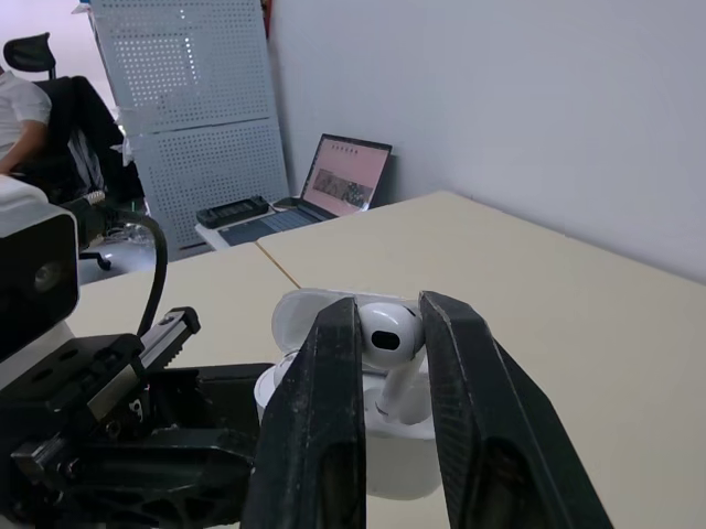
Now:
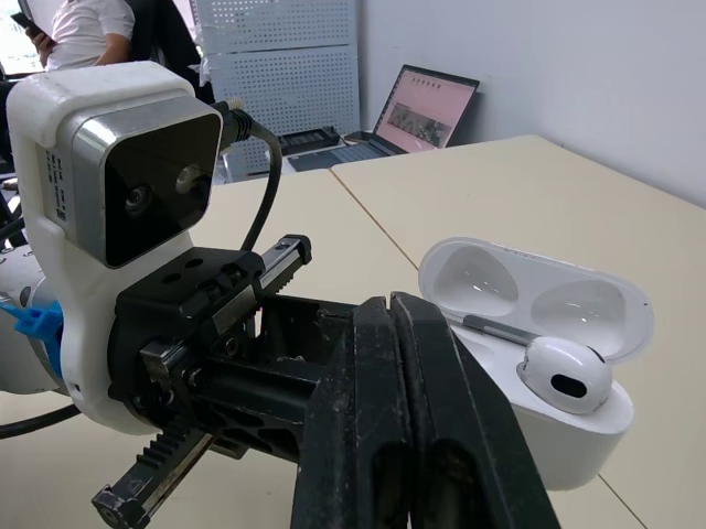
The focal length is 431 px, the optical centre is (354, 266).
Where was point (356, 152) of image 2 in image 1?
[286, 219]
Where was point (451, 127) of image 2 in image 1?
[372, 188]
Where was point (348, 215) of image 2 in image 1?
[274, 287]
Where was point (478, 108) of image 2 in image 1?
[394, 169]
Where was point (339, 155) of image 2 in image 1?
[269, 223]
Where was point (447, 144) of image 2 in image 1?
[369, 205]
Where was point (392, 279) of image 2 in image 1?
hidden
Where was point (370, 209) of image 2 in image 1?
[296, 279]
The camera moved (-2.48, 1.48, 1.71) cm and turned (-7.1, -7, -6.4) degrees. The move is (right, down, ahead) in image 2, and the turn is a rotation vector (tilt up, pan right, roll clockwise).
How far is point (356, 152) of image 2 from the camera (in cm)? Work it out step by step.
In image 1: (286, 219)
Lens distortion: small
With the camera's turn undone = (286, 219) rotated by (7.1, 7, 6.4) degrees = (347, 160)
Parallax in x = 347 - 356 = -9 px, too small to triangulate
Depth by eye ~ 105.3 cm
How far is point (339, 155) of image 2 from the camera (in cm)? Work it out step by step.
In image 1: (269, 223)
Lens distortion: small
With the camera's turn undone = (269, 223) rotated by (7.1, 7, 6.4) degrees = (330, 163)
Parallax in x = 330 - 339 = -9 px, too small to triangulate
Depth by eye ~ 104.7 cm
